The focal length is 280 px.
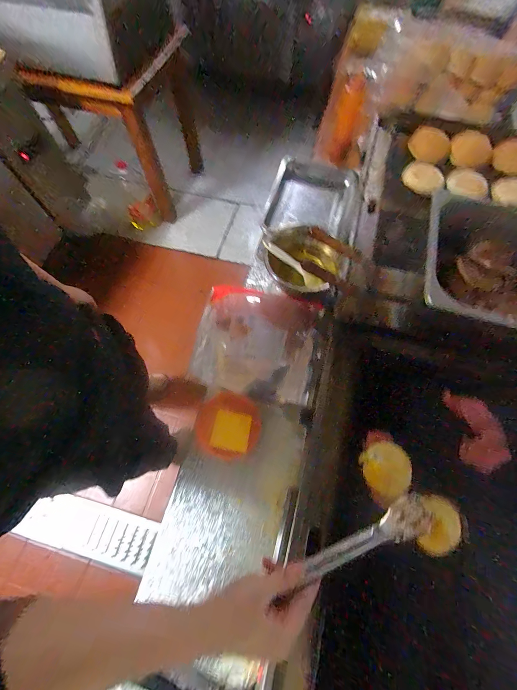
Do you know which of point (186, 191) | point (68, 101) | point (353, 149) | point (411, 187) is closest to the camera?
point (411, 187)

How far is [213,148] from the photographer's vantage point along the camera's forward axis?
1.657 meters

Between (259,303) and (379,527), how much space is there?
1.753 feet

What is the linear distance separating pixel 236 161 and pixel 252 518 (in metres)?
1.782

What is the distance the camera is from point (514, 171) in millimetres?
728

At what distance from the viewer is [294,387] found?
26.53 inches

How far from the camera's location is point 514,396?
481 millimetres

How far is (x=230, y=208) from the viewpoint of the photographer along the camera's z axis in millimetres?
1830

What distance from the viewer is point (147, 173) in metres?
1.614

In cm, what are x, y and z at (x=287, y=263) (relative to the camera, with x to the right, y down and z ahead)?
(7.8, -21.9, 75.3)

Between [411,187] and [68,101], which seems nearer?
[411,187]

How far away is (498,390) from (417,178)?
0.565 m

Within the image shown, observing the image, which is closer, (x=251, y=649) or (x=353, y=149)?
(x=251, y=649)

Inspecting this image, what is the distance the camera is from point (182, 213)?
1838 mm

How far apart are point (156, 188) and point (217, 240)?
0.469 m

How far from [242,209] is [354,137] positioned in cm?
96.3

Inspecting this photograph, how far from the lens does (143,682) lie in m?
0.493

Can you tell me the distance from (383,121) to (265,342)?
2.465 ft

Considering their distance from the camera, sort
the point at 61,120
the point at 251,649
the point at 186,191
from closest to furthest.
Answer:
the point at 251,649, the point at 61,120, the point at 186,191

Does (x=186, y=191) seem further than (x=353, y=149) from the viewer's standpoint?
Yes

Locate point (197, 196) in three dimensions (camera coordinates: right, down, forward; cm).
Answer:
(-40.6, -98.6, 184.7)

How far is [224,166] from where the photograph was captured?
1695mm

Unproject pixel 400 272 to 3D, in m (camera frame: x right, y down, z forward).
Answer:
(0.306, -0.157, 0.601)
